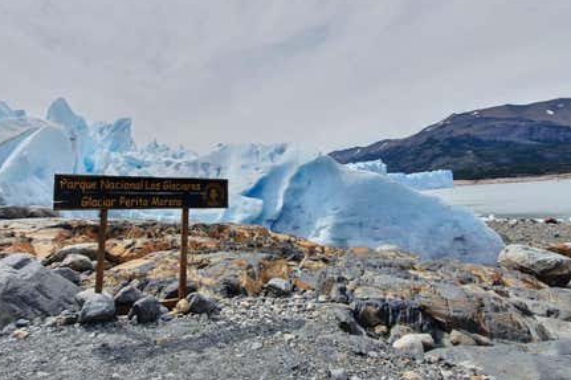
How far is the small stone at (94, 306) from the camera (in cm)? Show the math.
Edge pixels: (79, 310), (116, 309)
Actual size ~ 33.2 cm
Size in the image = sqrt((116 - 79)**2 + (310 - 309)**2) = 37 px
Focal length ~ 350 px
Distance = focal length * actual size / size in the image = 350 * 33.2 / 37 = 314.1 cm
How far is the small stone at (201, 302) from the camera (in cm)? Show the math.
Edge pixels: (187, 304), (220, 307)
Actual size ~ 32.3 cm
Size in the image = sqrt((220 - 187)**2 + (307 - 304)**2) = 33 px
Distance = focal length * actual size / size in the image = 350 * 32.3 / 33 = 342.6 cm
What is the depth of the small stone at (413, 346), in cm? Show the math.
Edge pixels: (392, 344), (434, 344)
Actual size ~ 38.2 cm
Size in the image = 434 - 392 = 42 px
Distance = focal length * actual size / size in the image = 350 * 38.2 / 42 = 318.3 cm
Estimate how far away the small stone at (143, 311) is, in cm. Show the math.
Edge pixels: (128, 313), (162, 313)
Actual size ~ 31.8 cm
Size in the image = 162 - 128 = 34 px
Distance = focal length * actual size / size in the image = 350 * 31.8 / 34 = 327.4 cm
